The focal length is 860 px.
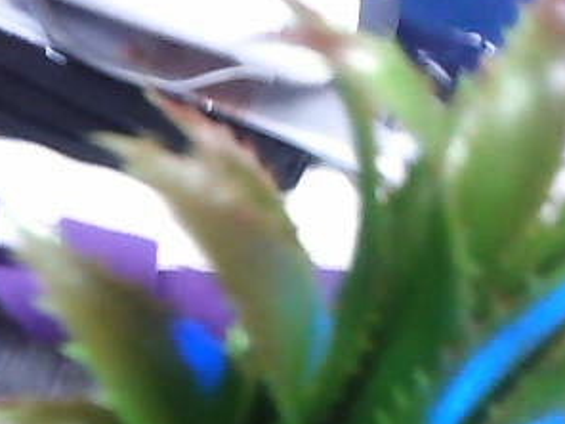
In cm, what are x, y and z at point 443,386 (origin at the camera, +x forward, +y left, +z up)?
(10.4, -1.9, -2.1)

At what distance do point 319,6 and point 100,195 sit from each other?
0.384 feet

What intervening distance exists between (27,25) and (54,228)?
0.14 m

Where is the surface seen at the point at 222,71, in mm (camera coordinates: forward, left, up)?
(374, 26, 59)

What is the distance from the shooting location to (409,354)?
0.11 m

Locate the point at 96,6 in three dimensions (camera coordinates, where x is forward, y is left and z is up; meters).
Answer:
(0.374, 0.079, 0.086)

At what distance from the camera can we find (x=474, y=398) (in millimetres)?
107

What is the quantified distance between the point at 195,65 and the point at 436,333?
28.9 cm

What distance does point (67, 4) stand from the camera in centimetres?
38.8

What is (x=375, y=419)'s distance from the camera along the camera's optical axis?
0.361 ft

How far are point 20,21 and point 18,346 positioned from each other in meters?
0.17

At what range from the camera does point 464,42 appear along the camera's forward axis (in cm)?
53.5

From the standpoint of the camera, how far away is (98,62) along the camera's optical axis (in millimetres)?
385

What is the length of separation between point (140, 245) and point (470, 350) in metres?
0.21

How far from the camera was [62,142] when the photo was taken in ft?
1.17

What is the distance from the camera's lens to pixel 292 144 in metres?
0.40

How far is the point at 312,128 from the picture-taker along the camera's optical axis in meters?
0.41
